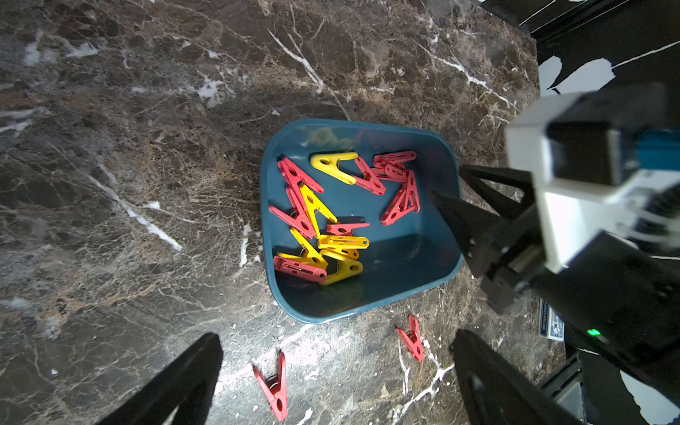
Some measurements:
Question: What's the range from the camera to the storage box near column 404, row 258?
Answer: 32.5 centimetres

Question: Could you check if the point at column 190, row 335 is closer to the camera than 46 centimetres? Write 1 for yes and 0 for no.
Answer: 1

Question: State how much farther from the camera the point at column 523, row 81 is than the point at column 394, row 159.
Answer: 22.4 centimetres

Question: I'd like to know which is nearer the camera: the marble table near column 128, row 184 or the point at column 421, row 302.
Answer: The marble table near column 128, row 184

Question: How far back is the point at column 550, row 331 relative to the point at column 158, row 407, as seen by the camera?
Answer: 42.3 centimetres

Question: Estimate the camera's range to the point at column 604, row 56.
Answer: 52.0 centimetres

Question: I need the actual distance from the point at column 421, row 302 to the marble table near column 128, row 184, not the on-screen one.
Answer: 36.3 centimetres

